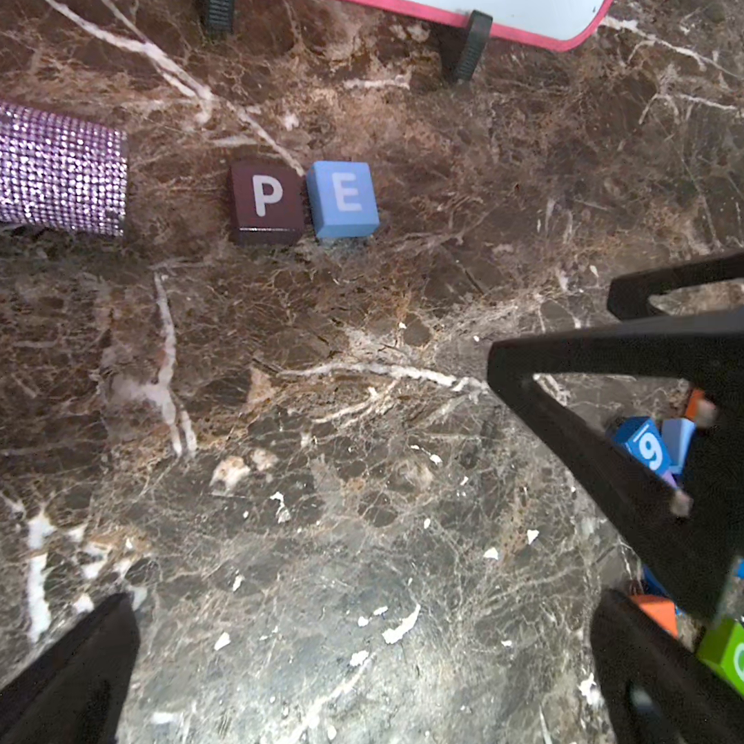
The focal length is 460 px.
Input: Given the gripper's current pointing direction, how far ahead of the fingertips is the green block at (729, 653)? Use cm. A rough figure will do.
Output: 10 centimetres
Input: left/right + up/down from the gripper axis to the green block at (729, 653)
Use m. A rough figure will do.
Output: Right by 0.22 metres, then down by 0.18 metres
